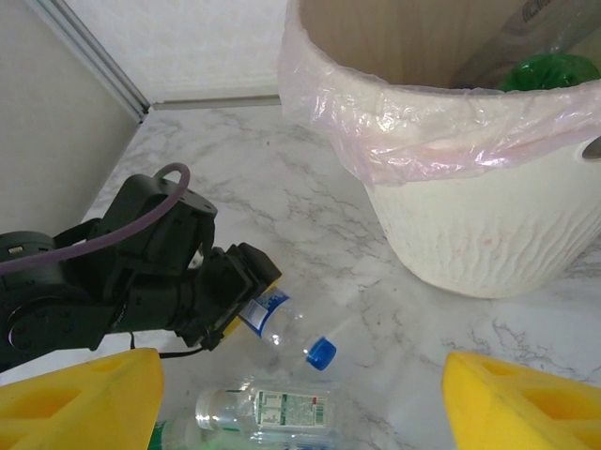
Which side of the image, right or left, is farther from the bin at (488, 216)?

Left.

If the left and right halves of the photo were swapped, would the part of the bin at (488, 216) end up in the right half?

No.

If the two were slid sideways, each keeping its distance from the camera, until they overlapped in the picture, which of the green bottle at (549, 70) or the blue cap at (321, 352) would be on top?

The green bottle.

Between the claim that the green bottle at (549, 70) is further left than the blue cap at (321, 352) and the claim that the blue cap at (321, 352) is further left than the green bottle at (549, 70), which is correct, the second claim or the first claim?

The second claim.

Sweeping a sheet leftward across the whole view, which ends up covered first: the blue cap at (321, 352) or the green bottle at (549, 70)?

The green bottle.

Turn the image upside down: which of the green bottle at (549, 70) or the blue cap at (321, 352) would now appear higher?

The blue cap.

